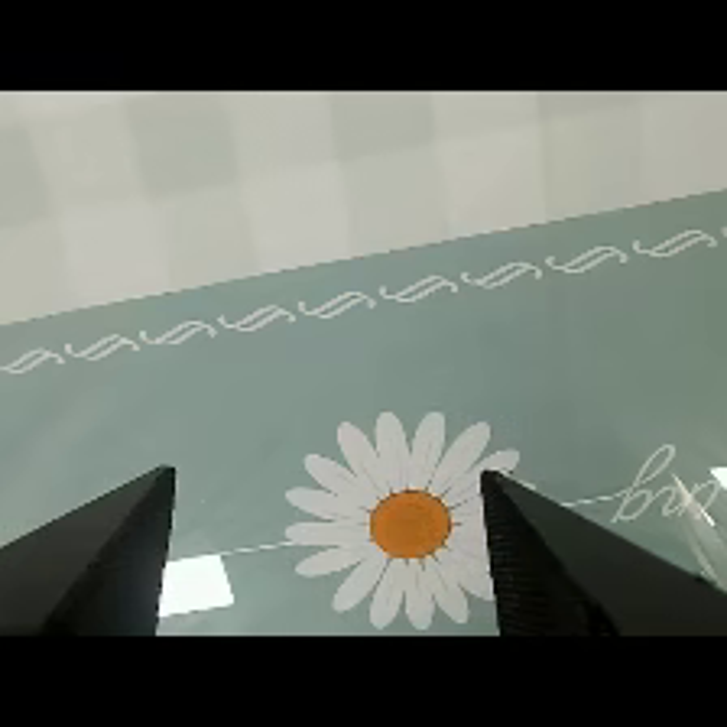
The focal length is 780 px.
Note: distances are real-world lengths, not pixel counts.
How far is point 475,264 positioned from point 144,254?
0.14 metres

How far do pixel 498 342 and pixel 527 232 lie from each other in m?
0.05

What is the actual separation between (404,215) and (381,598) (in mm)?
187

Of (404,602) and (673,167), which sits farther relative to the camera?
(404,602)

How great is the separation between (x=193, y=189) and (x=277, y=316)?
0.204 feet

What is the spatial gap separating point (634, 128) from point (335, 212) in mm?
120

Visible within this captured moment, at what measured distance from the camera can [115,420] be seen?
35.2 cm

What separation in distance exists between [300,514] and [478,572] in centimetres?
9.1

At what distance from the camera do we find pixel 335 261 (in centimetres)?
32.4

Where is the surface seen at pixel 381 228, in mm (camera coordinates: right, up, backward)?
(18, 60, -318)

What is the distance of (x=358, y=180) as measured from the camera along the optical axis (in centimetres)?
31.2

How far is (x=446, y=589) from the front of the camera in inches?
14.97

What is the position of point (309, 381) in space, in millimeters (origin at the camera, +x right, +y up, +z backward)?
(-12, -2, -343)

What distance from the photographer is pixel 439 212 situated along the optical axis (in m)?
0.32

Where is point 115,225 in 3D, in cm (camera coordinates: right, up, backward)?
(-9.2, 6.2, -32.0)

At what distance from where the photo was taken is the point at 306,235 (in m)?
0.32

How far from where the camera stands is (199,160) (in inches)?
12.22

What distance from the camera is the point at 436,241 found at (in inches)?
12.59

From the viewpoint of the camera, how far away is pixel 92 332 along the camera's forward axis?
33.7 centimetres
